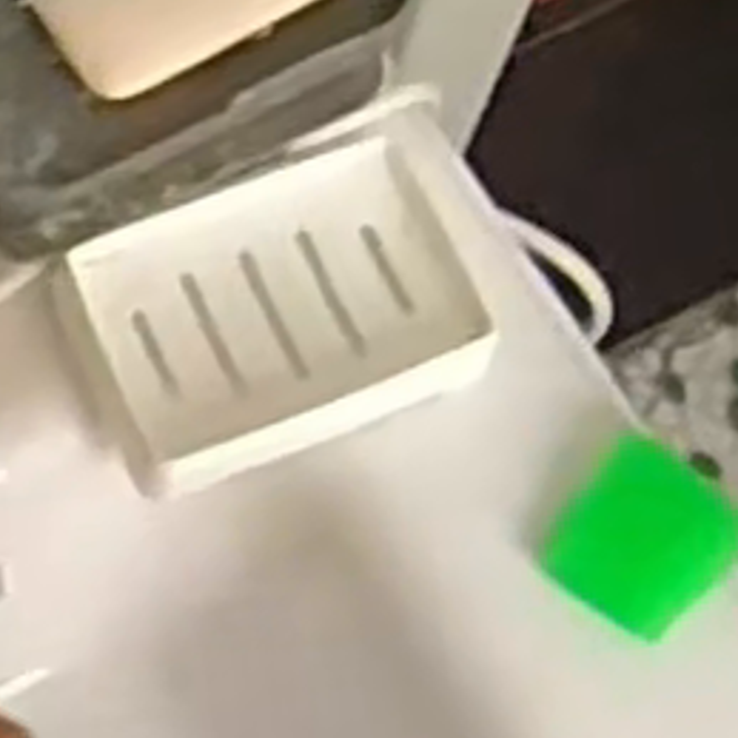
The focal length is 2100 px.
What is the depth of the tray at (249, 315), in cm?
68.2
